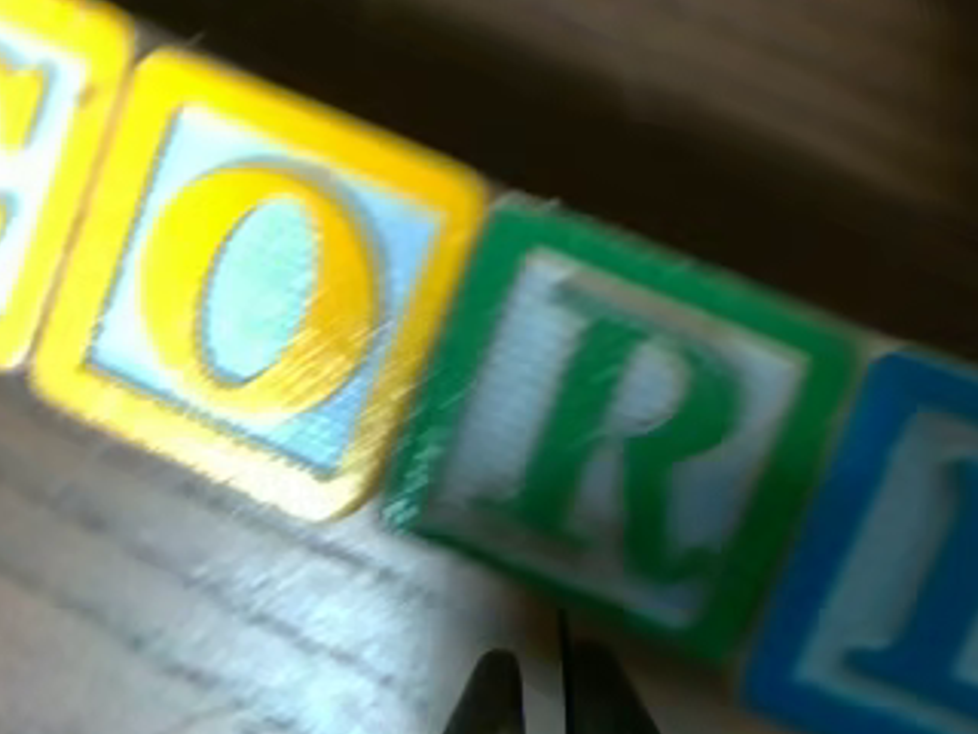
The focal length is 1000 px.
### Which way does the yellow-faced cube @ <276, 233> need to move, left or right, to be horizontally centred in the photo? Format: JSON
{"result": "right"}

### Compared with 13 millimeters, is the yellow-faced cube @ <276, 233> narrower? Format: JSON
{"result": false}

